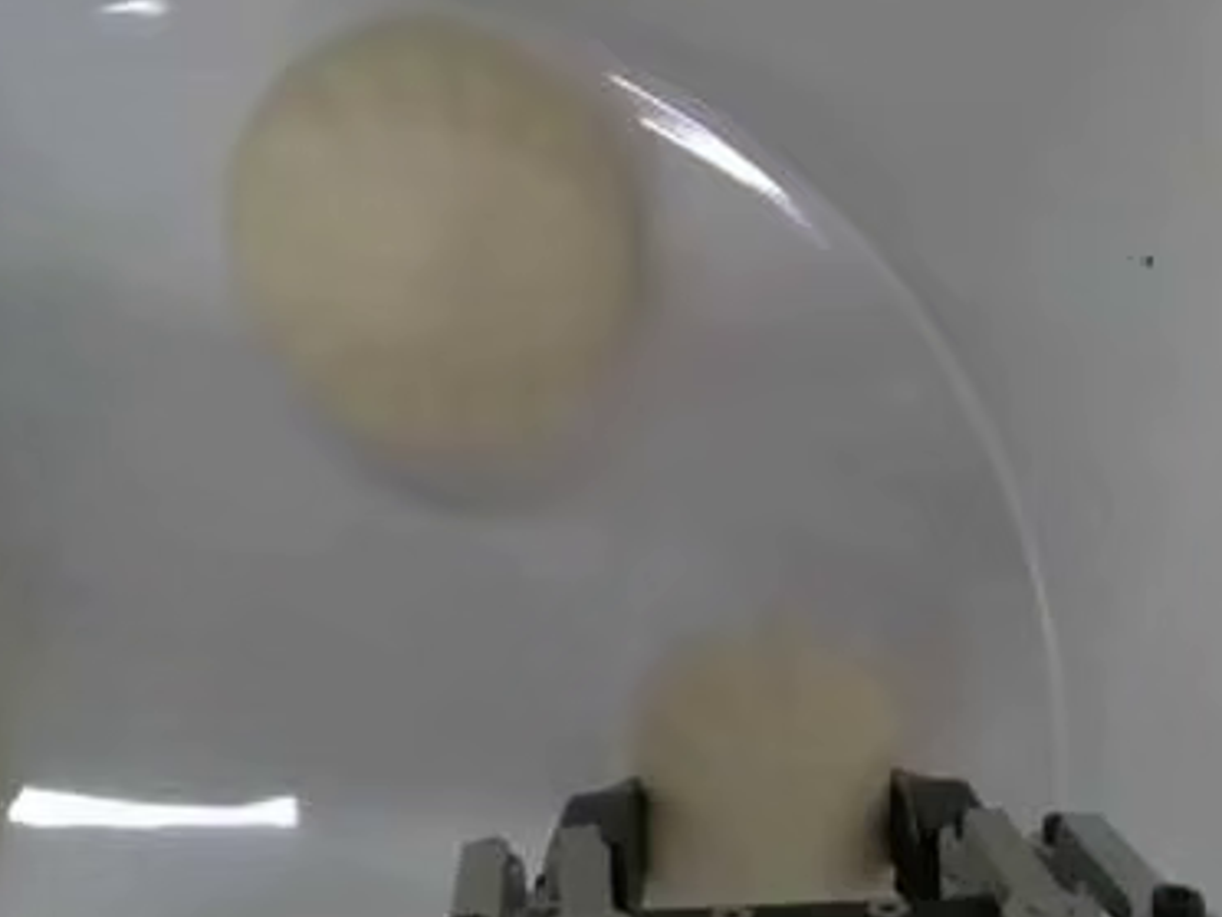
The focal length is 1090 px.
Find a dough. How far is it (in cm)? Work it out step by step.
Position in the image: (431, 188)
Edges: (433, 18), (433, 455)
Size in pixels = 455 − 18 = 437 px
Real size ≈ 8.8 cm
Depth = focal length × real size / size in pixels = 1090 × 8.8 / 437 = 21.9 cm
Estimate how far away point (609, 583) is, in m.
0.242
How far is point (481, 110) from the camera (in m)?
0.219
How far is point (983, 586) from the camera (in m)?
0.267
